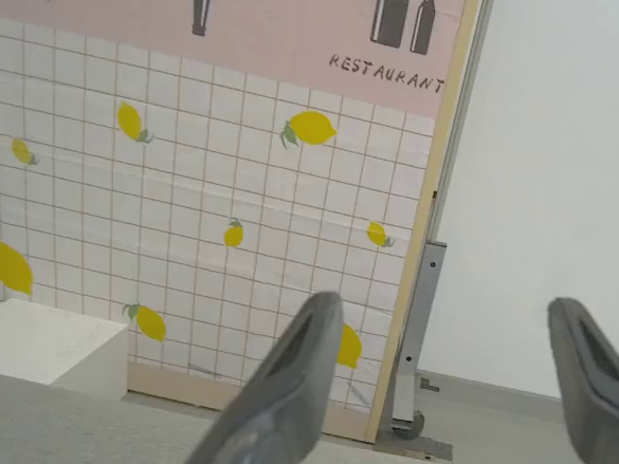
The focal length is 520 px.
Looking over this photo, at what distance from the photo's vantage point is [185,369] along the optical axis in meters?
1.02

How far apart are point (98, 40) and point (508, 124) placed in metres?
0.69

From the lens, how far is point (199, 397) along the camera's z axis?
1.03m

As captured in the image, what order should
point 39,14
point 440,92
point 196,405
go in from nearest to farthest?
point 440,92 → point 39,14 → point 196,405

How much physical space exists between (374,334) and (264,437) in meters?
0.86

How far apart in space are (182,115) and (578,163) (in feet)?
2.29

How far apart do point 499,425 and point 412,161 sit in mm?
636

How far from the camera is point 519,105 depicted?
92.1 cm

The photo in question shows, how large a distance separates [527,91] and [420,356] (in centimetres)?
58.1

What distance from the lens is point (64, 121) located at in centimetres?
94.2

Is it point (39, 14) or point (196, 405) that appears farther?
point (196, 405)

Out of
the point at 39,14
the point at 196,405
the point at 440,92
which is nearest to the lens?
the point at 440,92

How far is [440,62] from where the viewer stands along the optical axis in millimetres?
781

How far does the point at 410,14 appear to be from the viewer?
2.546 feet

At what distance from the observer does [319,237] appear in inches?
35.13

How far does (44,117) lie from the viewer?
0.95 m

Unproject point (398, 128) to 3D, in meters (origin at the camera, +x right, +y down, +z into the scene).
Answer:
(0.140, -0.162, 0.818)

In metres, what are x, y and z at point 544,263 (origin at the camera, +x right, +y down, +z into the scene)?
(0.468, 0.062, 0.979)

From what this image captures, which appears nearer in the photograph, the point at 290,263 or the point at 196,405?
the point at 290,263

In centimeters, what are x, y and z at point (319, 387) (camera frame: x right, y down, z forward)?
(0.2, 2.7, 9.1)

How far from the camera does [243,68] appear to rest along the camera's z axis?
85.1cm

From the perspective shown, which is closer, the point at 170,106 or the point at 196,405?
the point at 170,106

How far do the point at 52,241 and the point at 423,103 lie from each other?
681 millimetres
